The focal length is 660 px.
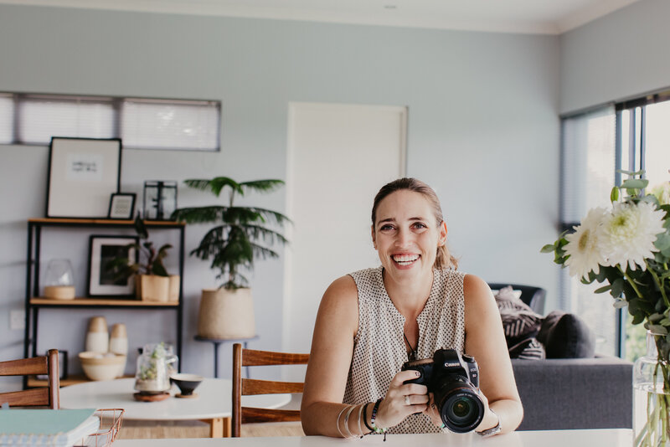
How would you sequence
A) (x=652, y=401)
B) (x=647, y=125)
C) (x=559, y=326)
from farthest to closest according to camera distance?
1. (x=647, y=125)
2. (x=559, y=326)
3. (x=652, y=401)

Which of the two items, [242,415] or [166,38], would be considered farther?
[166,38]

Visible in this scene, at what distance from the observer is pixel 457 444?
123cm

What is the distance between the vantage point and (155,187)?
14.7 feet

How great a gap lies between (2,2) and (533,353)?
400 centimetres

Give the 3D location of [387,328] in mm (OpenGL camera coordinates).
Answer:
(125, -251, -1585)

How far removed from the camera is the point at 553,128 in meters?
4.94

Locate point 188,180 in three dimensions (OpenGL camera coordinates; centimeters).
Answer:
(-97, 28, -437)

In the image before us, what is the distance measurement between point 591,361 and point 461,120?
249cm

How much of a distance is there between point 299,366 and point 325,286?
60 cm

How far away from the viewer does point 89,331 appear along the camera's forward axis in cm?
435

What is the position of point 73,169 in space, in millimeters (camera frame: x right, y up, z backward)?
(-1762, 364, -4473)

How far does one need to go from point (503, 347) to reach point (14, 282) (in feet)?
12.5

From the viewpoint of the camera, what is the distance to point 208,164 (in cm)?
459

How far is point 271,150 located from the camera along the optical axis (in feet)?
15.2

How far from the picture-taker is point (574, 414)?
264cm

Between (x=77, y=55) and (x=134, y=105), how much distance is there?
49 centimetres

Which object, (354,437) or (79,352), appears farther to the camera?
(79,352)

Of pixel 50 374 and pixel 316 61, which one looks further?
pixel 316 61

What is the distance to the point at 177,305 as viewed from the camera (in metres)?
4.27

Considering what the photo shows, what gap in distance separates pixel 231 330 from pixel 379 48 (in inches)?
88.0

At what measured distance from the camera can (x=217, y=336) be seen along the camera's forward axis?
4.14m

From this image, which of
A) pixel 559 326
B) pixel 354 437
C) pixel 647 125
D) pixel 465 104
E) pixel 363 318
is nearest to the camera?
pixel 354 437
